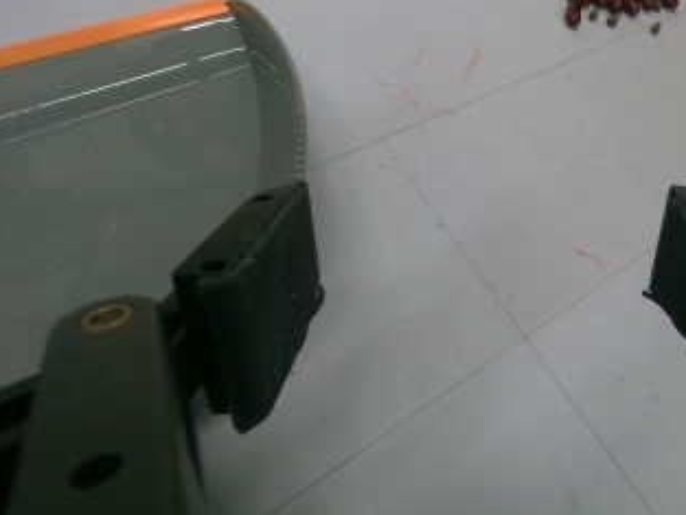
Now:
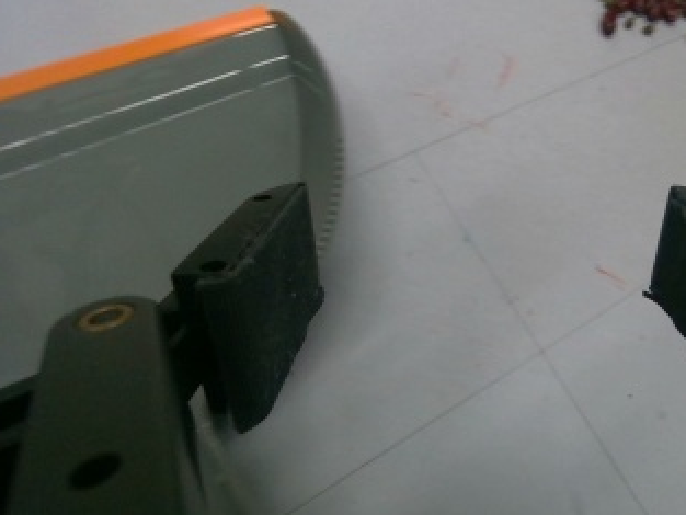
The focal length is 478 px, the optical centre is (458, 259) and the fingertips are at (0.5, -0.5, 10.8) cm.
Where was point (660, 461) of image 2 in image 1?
[656, 447]
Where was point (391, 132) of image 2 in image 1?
[357, 120]
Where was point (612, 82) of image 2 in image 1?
[580, 70]
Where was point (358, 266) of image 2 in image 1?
[326, 255]
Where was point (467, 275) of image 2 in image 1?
[443, 261]
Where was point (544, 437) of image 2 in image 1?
[532, 426]
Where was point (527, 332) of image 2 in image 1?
[508, 317]
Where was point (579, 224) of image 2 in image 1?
[556, 207]
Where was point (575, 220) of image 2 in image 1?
[551, 203]
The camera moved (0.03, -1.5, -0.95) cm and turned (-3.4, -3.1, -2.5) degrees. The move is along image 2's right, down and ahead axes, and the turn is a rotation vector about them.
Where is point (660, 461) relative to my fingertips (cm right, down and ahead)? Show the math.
Match in image 1: (656, 447)
Lens distortion: small
Without the rotation = (656, 447) rotated by (3.4, 3.1, 2.5) degrees = (674, 428)
Disparity in y = 428 - 461 = -33 px
Pixels from centre = 428 - 259 = 169 px
Depth = (focal length * move down - pixels from centre * move ahead) / disparity = (478 * (-1.5) - 169 * (-0.95)) / (-33) = (-717 - (-160.55)) / (-33) = -556.45 / (-33) = 16.9 cm
Right of the camera = (x - centre x) * depth / focal length = (660 - 458) * 16.9 / 478 = 7.1 cm
Down from the camera = (y - centre y) * depth / focal length = (461 - 259) * 16.9 / 478 = 7.1 cm
Offset = (right, down, depth) - fingertips = (7.1, 7.1, 16.9) - (0.5, -0.5, 10.8) = (6.6, 7.6, 6.1) cm
Between the fingers? no
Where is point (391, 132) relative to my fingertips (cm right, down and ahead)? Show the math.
Match in image 1: (357, 120)
Lens distortion: small
Without the rotation = (357, 120) rotated by (3.4, 3.1, 2.5) degrees = (389, 86)
Disparity in y = 86 - 132 = -46 px
Pixels from centre = 86 - 259 = -173 px
Depth = (focal length * move down - pixels from centre * move ahead) / disparity = (478 * (-1.5) - (-173) * (-0.95)) / (-46) = (-717 - 164.35) / (-46) = -881.35 / (-46) = 19.2 cm
Right of the camera = (x - centre x) * depth / focal length = (391 - 458) * 19.2 / 478 = -2.7 cm
Down from the camera = (y - centre y) * depth / focal length = (132 - 259) * 19.2 / 478 = -5.1 cm
Offset = (right, down, depth) - fingertips = (-2.7, -5.1, 19.2) - (0.5, -0.5, 10.8) = (-3.2, -4.6, 8.4) cm
Between the fingers? no
